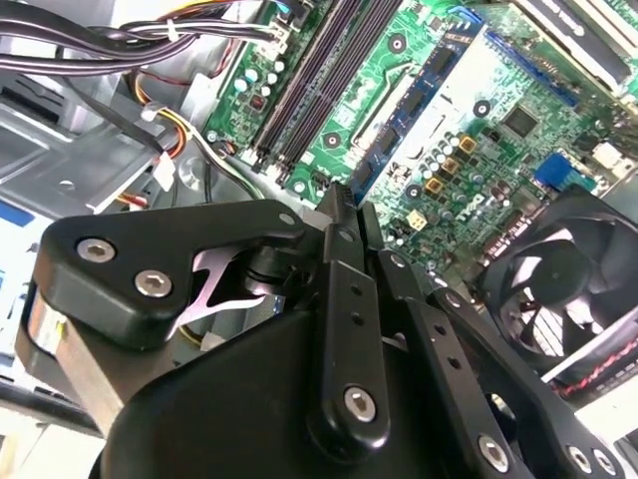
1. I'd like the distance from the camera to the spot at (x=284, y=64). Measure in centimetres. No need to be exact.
~25 centimetres
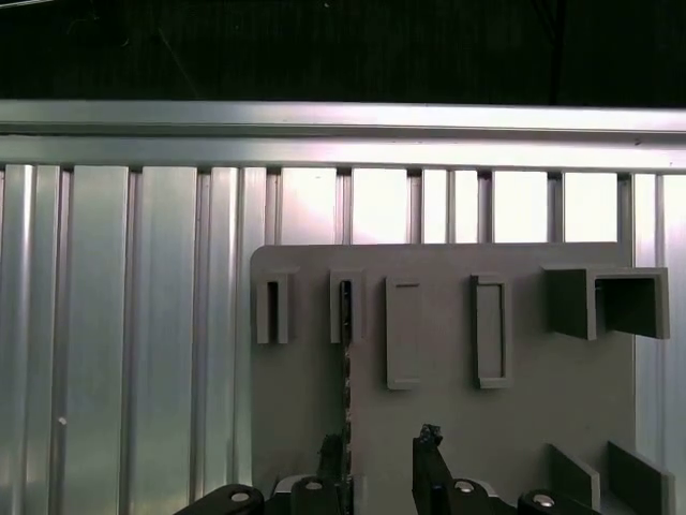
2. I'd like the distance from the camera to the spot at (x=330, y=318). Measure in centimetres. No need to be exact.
~23 centimetres
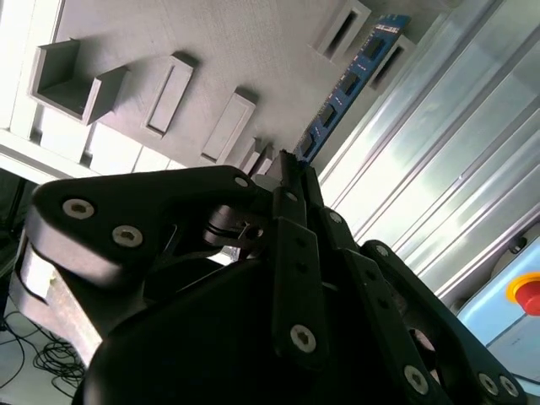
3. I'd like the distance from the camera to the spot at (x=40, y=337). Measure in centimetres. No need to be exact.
~150 centimetres
